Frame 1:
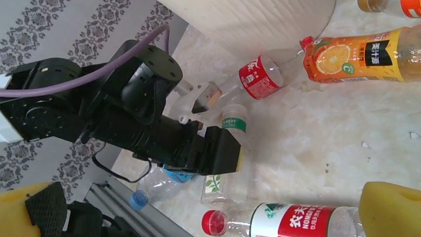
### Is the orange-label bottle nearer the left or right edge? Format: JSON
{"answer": "right"}

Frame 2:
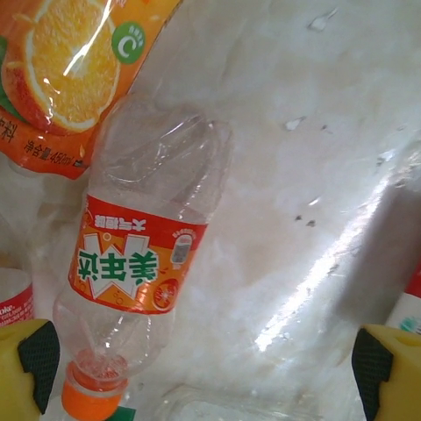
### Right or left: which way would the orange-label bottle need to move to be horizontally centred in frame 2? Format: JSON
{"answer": "right"}

